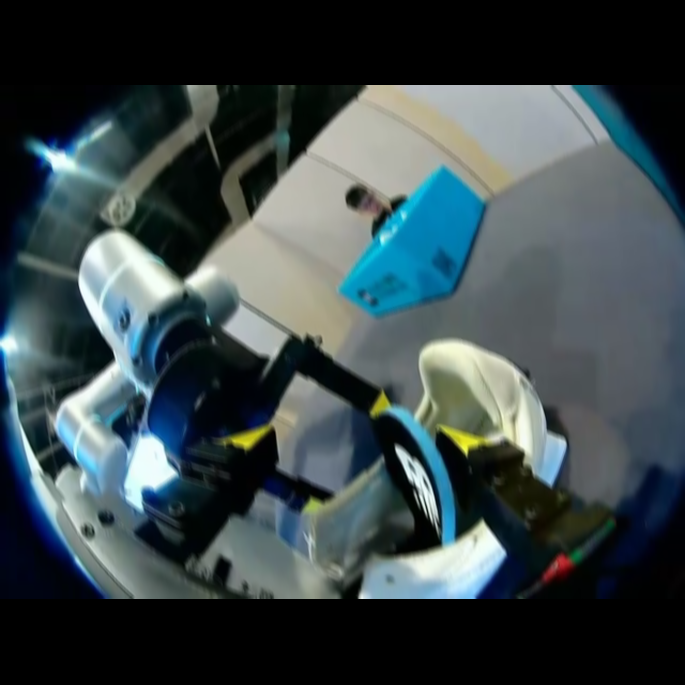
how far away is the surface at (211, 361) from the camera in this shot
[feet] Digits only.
0.3
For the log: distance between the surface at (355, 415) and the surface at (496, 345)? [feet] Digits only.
1.0
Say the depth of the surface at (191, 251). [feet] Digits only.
12.2
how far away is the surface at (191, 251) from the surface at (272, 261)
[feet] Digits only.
13.2
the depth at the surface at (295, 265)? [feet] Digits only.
5.5
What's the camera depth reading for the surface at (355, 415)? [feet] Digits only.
1.4
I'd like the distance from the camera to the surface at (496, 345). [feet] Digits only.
0.7
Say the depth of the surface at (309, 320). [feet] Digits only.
5.4
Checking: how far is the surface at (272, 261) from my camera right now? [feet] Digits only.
5.3
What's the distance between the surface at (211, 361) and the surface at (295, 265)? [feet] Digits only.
5.9
